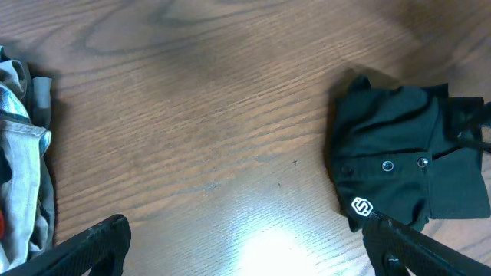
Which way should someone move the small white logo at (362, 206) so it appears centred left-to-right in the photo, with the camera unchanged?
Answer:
left
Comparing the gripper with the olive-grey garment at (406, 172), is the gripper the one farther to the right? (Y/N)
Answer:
N
